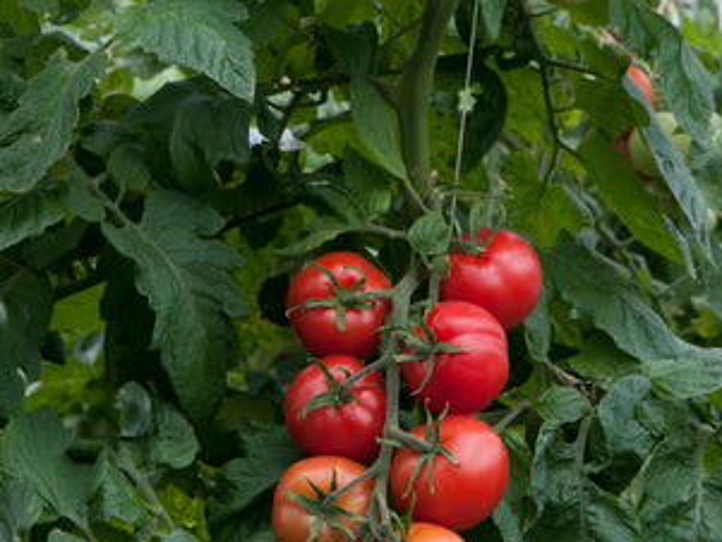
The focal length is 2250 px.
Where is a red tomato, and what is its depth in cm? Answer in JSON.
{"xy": [452, 478], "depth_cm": 133.2}
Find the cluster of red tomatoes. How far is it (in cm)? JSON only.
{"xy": [389, 466], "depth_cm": 136.3}
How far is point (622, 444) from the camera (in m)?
1.440
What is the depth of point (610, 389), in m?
1.450
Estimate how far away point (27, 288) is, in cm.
151.4
